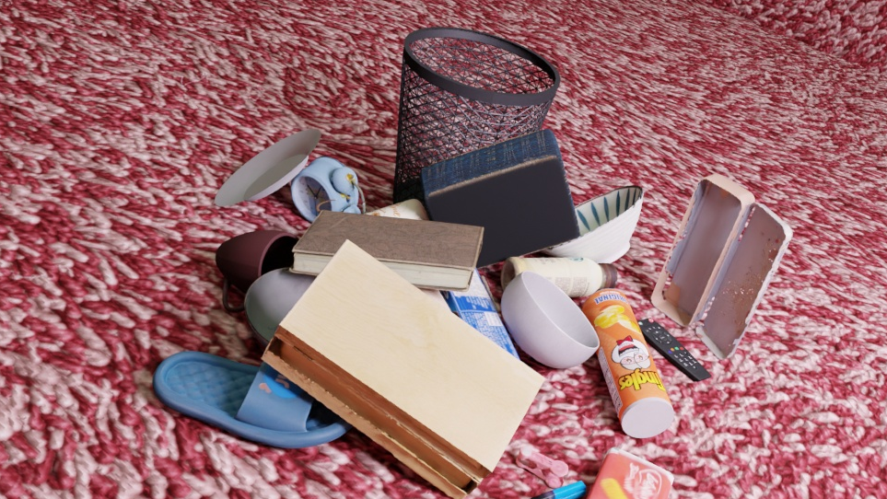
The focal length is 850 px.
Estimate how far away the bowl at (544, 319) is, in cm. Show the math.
Opposite edges: (509, 282), (582, 363)
Real size parallel to the image plane ≈ 13.4 cm
Size in the image = √((582 - 509)² + (363 - 282)²) = 109 px
Distance = focal length · real size / size in the image = 850 · 13.4 / 109 = 104.5 cm
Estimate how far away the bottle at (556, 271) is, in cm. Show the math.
Opposite edges: (501, 275), (616, 279)
Real size parallel to the image plane ≈ 15.9 cm
Size in the image = √((616 - 501)² + (279 - 275)²) = 115 px
Distance = focal length · real size / size in the image = 850 · 15.9 / 115 = 117.5 cm
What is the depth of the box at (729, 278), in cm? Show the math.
Opposite edges: (750, 193), (681, 326)
Real size parallel to the image plane ≈ 19.8 cm
Size in the image = √((750 - 681)² + (326 - 193)²) = 150 px
Distance = focal length · real size / size in the image = 850 · 19.8 / 150 = 112.2 cm
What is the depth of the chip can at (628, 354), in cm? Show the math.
Opposite edges: (600, 289), (654, 436)
Real size parallel to the image plane ≈ 19.3 cm
Size in the image = √((654 - 600)² + (436 - 289)²) = 157 px
Distance = focal length · real size / size in the image = 850 · 19.3 / 157 = 104.5 cm
